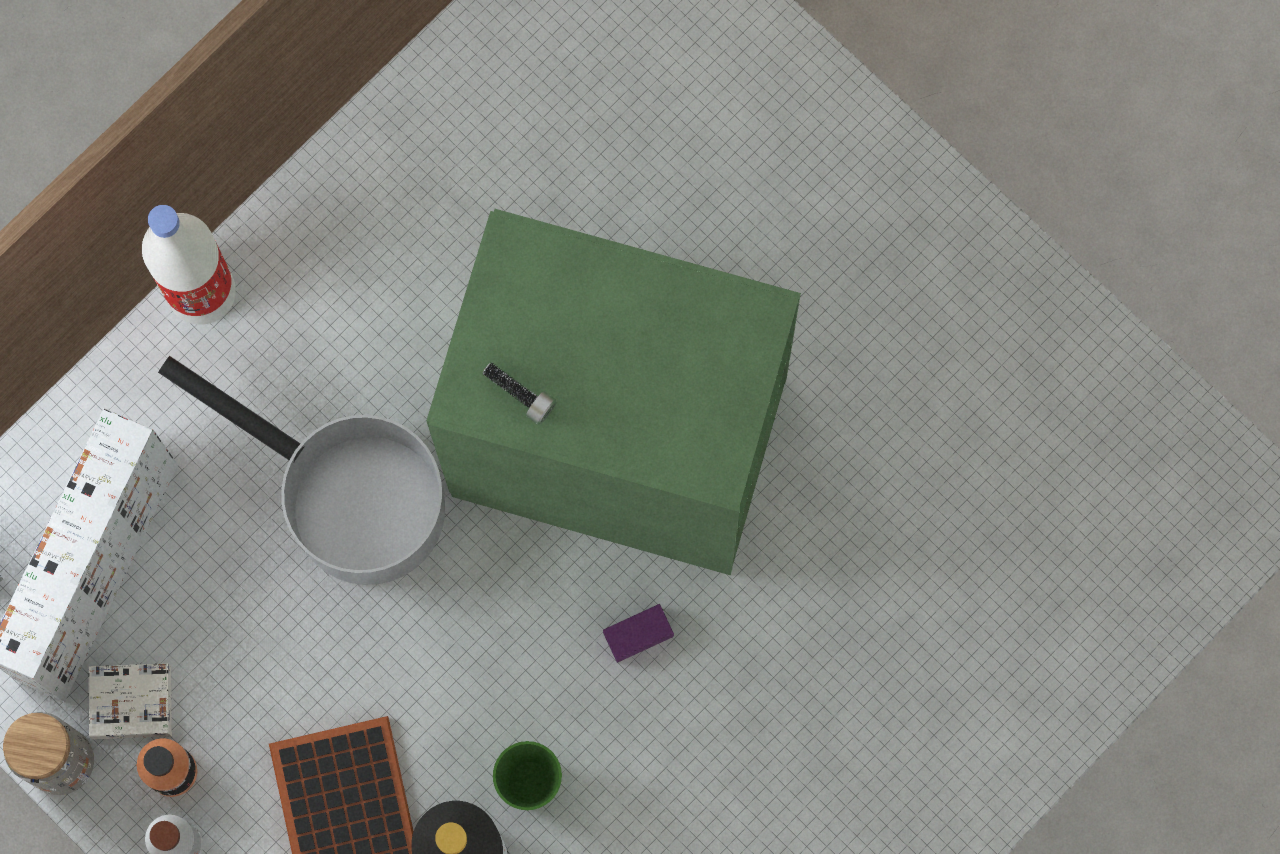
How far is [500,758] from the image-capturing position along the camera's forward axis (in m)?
3.62

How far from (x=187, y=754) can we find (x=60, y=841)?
2.356ft

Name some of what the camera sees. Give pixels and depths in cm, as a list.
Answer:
- jar [48, 753]: 354.5 cm
- block [638, 633]: 369.3 cm

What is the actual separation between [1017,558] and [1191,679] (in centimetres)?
67.2

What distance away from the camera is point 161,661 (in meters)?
3.72

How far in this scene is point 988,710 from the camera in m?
3.70

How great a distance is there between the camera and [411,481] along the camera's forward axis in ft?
12.31

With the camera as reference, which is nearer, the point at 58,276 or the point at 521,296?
the point at 521,296

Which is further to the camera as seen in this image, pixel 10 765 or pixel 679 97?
pixel 679 97

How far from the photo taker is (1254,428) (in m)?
3.76

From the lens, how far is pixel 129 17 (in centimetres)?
450.5

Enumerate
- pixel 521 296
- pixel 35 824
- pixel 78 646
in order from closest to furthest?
pixel 521 296 → pixel 78 646 → pixel 35 824

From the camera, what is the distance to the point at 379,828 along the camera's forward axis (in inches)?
144.24

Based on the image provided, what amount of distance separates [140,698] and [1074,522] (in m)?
1.02

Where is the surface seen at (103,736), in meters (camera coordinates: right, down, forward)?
(-0.570, 0.329, 3.680)

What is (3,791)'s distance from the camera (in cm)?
430.2

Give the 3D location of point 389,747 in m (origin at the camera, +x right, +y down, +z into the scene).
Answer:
(-0.266, 0.341, 3.684)

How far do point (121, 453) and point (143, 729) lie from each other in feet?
1.02
